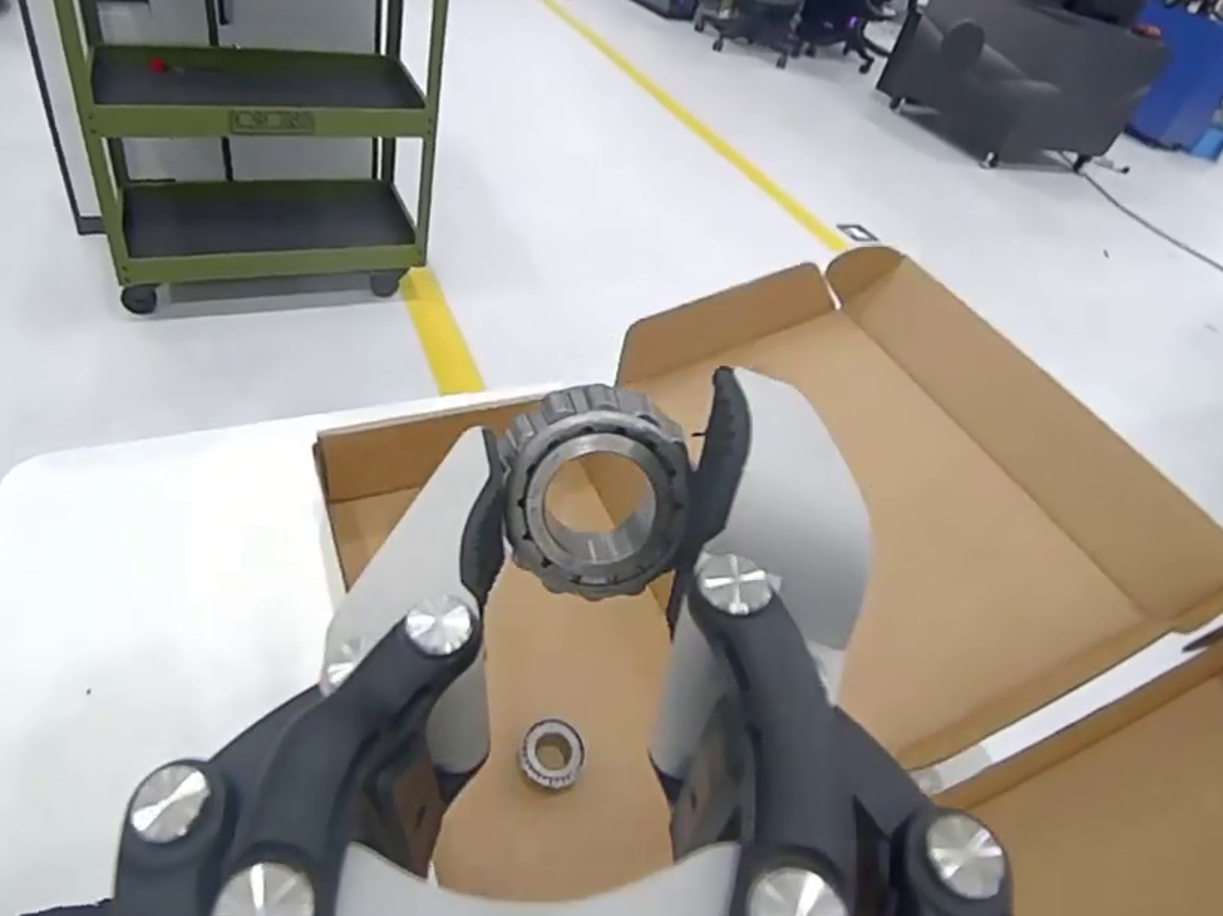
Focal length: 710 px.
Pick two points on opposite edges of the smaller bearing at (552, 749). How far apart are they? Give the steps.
Real size: about 3.8 cm
Edges: (552, 718), (552, 791)
Size in the image = 791 - 718 = 73 px
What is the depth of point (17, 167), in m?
1.77
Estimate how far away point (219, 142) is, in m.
1.51
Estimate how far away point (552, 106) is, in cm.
235.6
